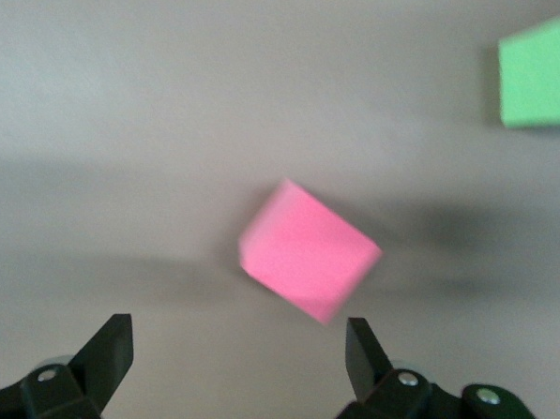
Compute the distance from the fingertips to the green block seen at column 529, row 53. [centimeters] 26.1 centimeters
From where the fingers are now, what move reaches the pink block seen at column 298, row 247? Give all three directions. [centimeters] right 3.1 centimeters, then up 2.8 centimeters, then forward 5.2 centimeters
